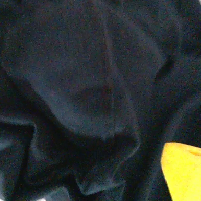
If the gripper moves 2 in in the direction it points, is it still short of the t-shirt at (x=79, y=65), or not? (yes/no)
Yes.
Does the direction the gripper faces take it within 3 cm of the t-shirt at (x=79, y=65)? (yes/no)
Yes.
